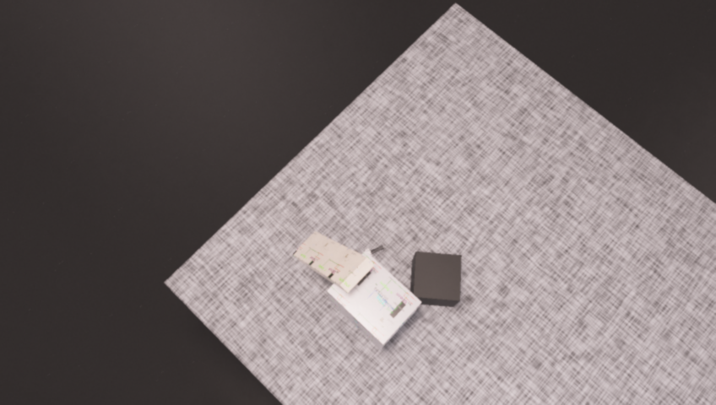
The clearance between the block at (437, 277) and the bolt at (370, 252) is 1.5 in.
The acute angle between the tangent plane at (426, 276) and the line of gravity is 90°.
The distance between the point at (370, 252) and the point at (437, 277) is 3.8 in.
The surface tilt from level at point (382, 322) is 0°.
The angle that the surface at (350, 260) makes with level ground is 54°.
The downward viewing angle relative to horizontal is 73°.
